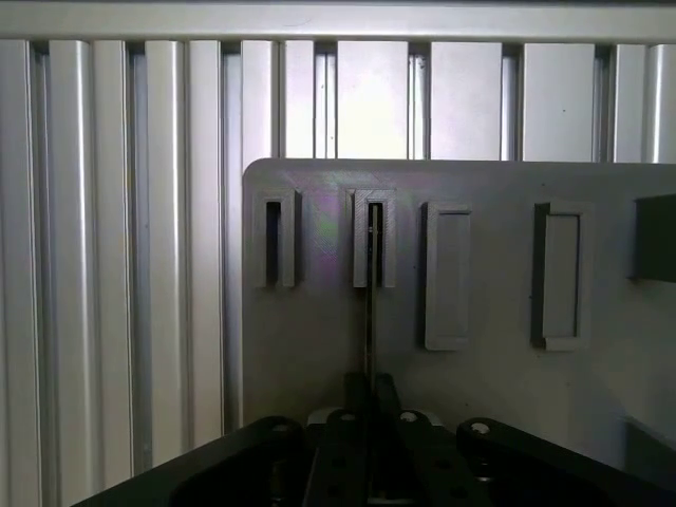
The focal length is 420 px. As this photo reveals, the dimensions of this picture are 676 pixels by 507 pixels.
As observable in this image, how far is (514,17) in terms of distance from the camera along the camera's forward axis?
6.94 inches

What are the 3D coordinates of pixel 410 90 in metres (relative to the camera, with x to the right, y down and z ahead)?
(0.032, -0.073, 0.180)

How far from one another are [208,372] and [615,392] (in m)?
0.175

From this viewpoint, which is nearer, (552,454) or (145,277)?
(552,454)

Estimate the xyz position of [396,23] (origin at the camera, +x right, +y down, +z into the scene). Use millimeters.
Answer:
(25, -100, 175)

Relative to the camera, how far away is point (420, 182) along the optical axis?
0.171m

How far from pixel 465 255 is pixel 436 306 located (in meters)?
0.024

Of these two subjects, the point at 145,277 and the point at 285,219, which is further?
the point at 145,277

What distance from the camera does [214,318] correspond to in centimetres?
17.8

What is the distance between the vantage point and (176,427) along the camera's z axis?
0.589 ft

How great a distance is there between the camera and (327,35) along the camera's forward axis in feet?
0.575

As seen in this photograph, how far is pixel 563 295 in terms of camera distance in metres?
0.167

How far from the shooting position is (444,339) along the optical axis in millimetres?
165

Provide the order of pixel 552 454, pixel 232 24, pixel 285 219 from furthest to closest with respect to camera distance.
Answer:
pixel 232 24
pixel 285 219
pixel 552 454

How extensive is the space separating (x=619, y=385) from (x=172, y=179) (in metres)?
0.210

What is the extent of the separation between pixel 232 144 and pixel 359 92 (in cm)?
5.8

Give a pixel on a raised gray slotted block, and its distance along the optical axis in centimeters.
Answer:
(359, 248), 15.9 centimeters

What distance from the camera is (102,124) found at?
0.577ft
